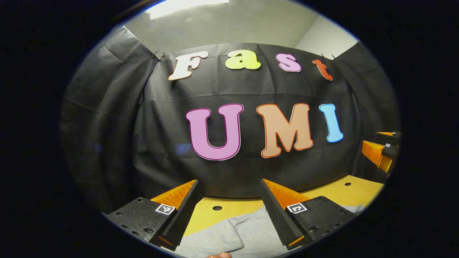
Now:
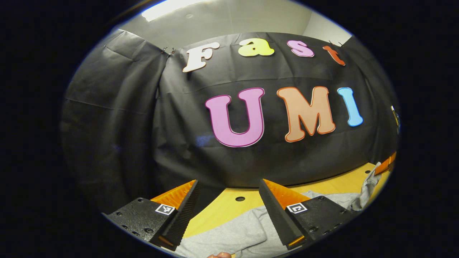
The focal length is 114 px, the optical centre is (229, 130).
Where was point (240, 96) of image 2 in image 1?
[220, 111]
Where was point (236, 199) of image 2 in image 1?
[213, 208]
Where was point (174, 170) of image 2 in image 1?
[153, 177]
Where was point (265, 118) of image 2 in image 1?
[243, 134]
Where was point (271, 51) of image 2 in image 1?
[258, 64]
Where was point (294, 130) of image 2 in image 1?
[270, 147]
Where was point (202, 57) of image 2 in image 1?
[189, 66]
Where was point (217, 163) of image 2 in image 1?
[194, 174]
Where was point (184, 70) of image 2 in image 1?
[170, 78]
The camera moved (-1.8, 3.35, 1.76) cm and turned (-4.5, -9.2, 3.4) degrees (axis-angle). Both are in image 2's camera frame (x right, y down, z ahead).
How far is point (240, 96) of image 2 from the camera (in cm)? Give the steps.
Same point in image 1: (220, 111)
Lens distortion: too large to triangulate
Depth by eye ≈ 56.7 cm
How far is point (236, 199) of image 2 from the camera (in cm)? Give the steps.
Same point in image 1: (213, 208)
Lens distortion: too large to triangulate
Depth by eye ≈ 47.9 cm
